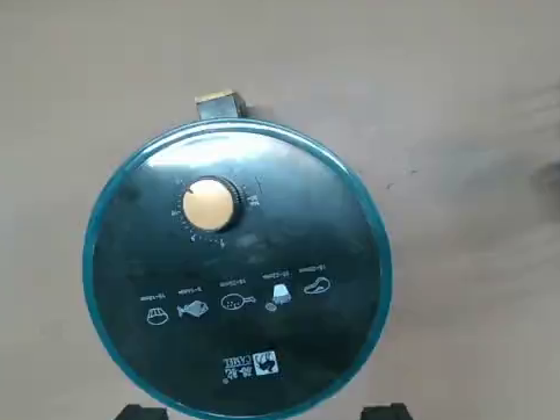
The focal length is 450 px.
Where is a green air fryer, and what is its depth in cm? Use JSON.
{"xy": [237, 268], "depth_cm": 29.7}
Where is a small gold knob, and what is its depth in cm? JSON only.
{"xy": [209, 204], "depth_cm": 27.1}
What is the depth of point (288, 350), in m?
0.307
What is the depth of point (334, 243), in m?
0.292
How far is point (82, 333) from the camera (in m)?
0.591
